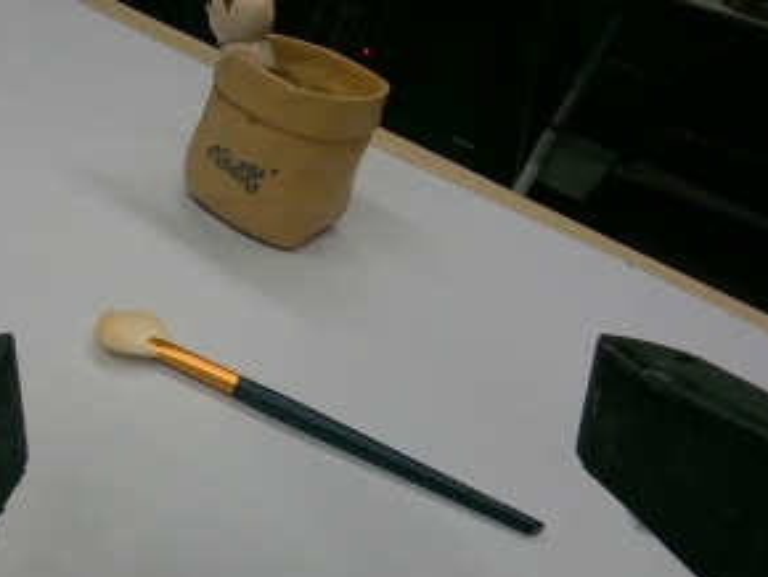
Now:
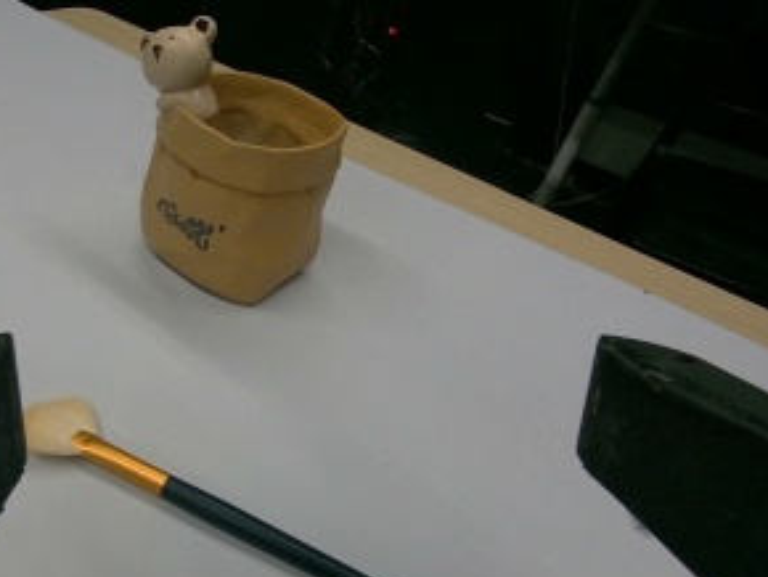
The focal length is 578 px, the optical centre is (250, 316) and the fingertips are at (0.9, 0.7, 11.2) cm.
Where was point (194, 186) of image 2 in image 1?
[250, 131]
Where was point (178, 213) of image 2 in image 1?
[231, 157]
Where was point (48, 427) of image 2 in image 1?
[126, 330]
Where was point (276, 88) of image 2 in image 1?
[320, 54]
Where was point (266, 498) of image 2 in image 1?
[325, 404]
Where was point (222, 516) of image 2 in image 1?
[293, 412]
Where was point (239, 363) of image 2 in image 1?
[285, 296]
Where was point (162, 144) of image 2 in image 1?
[221, 92]
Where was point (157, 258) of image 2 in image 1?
[200, 206]
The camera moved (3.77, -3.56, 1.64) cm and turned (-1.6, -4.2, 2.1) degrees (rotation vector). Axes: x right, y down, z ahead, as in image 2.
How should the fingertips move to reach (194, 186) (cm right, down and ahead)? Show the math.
In image 1: (250, 131)
Lens distortion: small
With the camera's turn undone = (250, 131) rotated by (1.6, 4.2, -2.1) degrees = (285, 112)
Parallax in x = 285 − 194 = 91 px
Pixels from centre = 285 − 250 = 35 px
Depth = (focal length × move right − pixels from centre × move ahead) ÷ parallax = (578 × 3.77 − 35 × 1.64) ÷ 91 = (2179.06 − 57.4) ÷ 91 = 2121.66 ÷ 91 = 23.3 cm
Right of the camera = (x − centre x) × depth ÷ focal length = (194 − 250) × 23.3 ÷ 578 = -2.3 cm
Down from the camera = (y − centre y) × depth ÷ focal length = (186 − 316) × 23.3 ÷ 578 = -5.2 cm
From the fingertips = (right, down, depth) − fingertips = (-2.3, -5.2, 23.3) − (0.9, 0.7, 11.2) = (-3.2, -5.9, 12.1) cm
Would the fingertips close on that exact spot? no
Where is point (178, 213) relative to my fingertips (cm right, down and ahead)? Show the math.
In image 1: (231, 157)
Lens distortion: small
With the camera's turn undone = (231, 157) rotated by (1.6, 4.2, -2.1) degrees = (267, 140)
Parallax in x = 267 − 178 = 89 px
Pixels from centre = 267 − 250 = 17 px
Depth = (focal length × move right − pixels from centre × move ahead) ÷ parallax = (578 × 3.77 − 17 × 1.64) ÷ 89 = (2179.06 − 27.88) ÷ 89 = 2151.18 ÷ 89 = 24.2 cm
Right of the camera = (x − centre x) × depth ÷ focal length = (178 − 250) × 24.2 ÷ 578 = -3.0 cm
Down from the camera = (y − centre y) × depth ÷ focal length = (213 − 316) × 24.2 ÷ 578 = -4.3 cm
From the fingertips = (right, down, depth) − fingertips = (-3.0, -4.3, 24.2) − (0.9, 0.7, 11.2) = (-3.9, -5.0, 13.0) cm
Would the fingertips close on that exact spot? no
